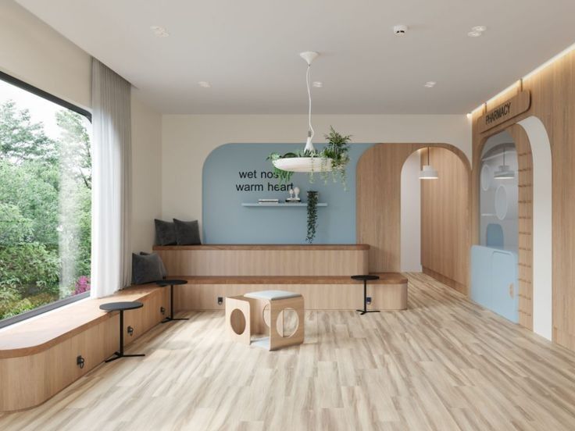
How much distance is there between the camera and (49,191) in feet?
15.0

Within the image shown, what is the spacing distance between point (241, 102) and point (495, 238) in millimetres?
4004

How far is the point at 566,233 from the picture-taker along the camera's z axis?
474 cm

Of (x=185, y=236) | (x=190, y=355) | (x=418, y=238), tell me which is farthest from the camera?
(x=418, y=238)

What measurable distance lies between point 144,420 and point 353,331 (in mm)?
2918

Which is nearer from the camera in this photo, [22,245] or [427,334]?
[22,245]

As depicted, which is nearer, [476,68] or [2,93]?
[2,93]

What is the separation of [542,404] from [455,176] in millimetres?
5325

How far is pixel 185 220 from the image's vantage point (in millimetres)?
7613

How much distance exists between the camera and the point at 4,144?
3865 mm

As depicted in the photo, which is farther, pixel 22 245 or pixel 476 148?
pixel 476 148

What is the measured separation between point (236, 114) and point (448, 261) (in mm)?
4537

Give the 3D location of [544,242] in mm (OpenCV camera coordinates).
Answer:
(2776, 292, 5164)

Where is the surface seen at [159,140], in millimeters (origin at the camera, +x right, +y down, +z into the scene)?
(-2019, -1192, 7547)

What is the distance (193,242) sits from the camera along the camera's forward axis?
24.2ft

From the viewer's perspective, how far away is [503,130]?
20.7 ft

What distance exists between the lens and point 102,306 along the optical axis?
439 cm

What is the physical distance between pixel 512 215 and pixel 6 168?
219 inches

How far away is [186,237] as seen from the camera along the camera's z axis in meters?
7.32

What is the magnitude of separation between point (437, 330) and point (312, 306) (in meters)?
1.82

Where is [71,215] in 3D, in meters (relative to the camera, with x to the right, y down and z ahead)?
(-2.27, 0.00, 5.02)

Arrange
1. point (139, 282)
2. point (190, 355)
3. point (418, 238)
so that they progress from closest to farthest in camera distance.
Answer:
1. point (190, 355)
2. point (139, 282)
3. point (418, 238)

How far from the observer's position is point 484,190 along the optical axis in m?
6.98
